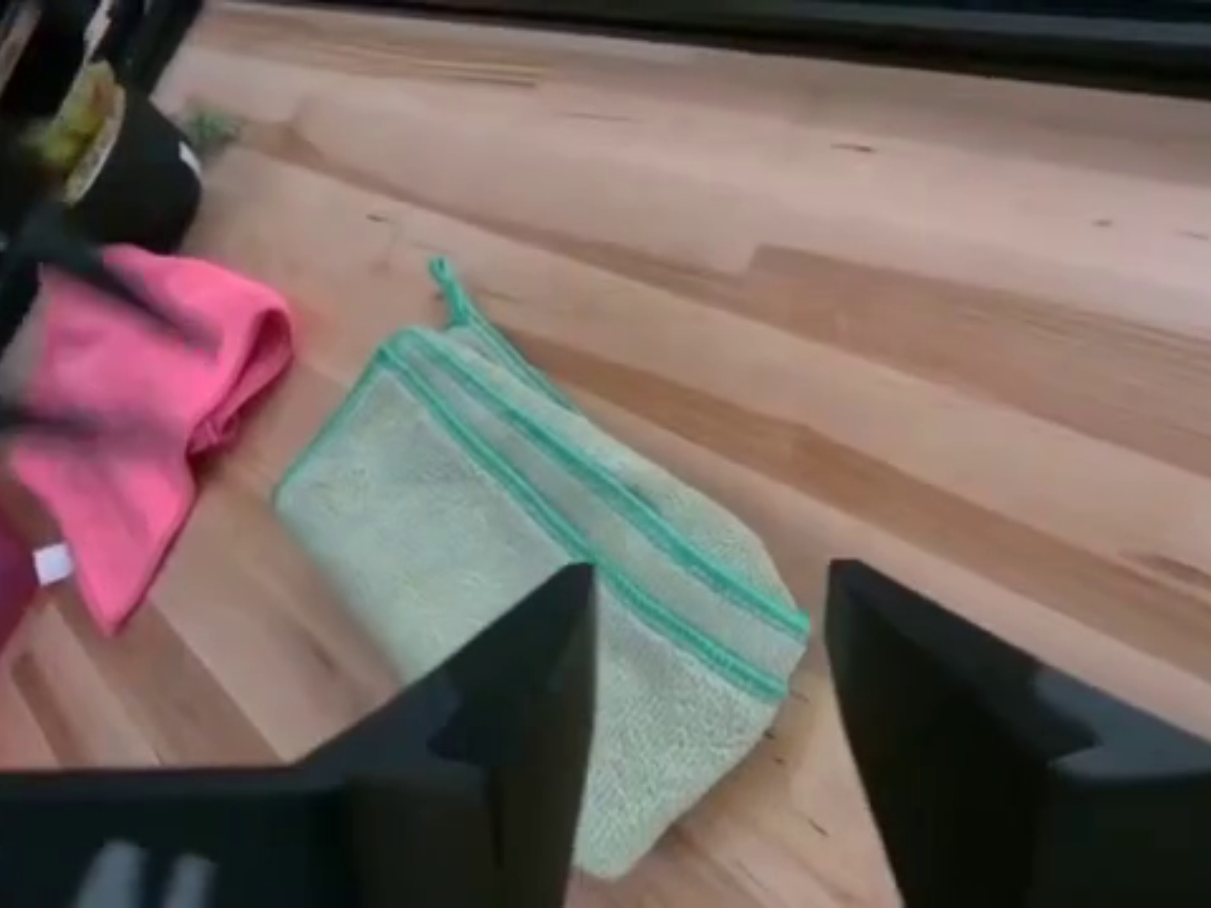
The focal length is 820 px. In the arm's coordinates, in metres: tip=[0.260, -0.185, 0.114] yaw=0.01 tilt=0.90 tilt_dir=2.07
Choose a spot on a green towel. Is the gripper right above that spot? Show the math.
Green towel: at (457, 490)
Going straight down, the gripper lands at: (934, 698)
Error right in the image ~ -0.154 m
Error up in the image ~ 0.081 m
Image right, in the arm's axes = (cos(yaw), sin(yaw)) = (cos(0.01), sin(0.01)) = (1.000, 0.010)
Image up, in the arm's axes = (-sin(yaw), cos(yaw)) = (-0.010, 1.000)
Move = error right * image right + error up * image up = -0.154 * (1.000, 0.010) + 0.081 * (-0.010, 1.000) = (-0.155, 0.079) m
Target = tip + move = (0.260, -0.185) + (-0.155, 0.079) = (0.105, -0.106) m
Length of the move = sqrt((-0.155)**2 + 0.079**2) = 0.174 m
Lined up (within 0.02 m)? 0.174 >= 0.02, so no
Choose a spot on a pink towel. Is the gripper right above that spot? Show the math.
Pink towel: at (114, 490)
Going straight down, the gripper lands at: (934, 698)
Error right in the image ~ -0.366 m
Error up in the image ~ 0.116 m
Image right, in the arm's axes = (cos(yaw), sin(yaw)) = (cos(0.01), sin(0.01)) = (1.000, 0.010)
Image up, in the arm's axes = (-sin(yaw), cos(yaw)) = (-0.010, 1.000)
Move = error right * image right + error up * image up = -0.366 * (1.000, 0.010) + 0.116 * (-0.010, 1.000) = (-0.367, 0.112) m
Target = tip + move = (0.260, -0.185) + (-0.367, 0.112) = (-0.107, -0.073) m
Length of the move = sqrt((-0.367)**2 + 0.112**2) = 0.384 m
Lined up (within 0.02 m)? 0.384 >= 0.02, so no
